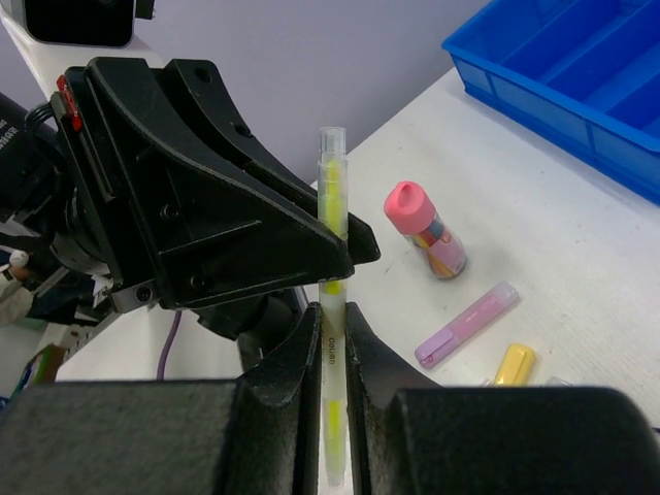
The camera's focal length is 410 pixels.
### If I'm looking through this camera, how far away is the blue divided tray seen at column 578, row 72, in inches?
approx. 17.2 inches

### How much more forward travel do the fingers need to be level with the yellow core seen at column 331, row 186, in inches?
approx. 0.5 inches

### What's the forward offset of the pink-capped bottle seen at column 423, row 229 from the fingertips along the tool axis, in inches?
approx. 7.1 inches

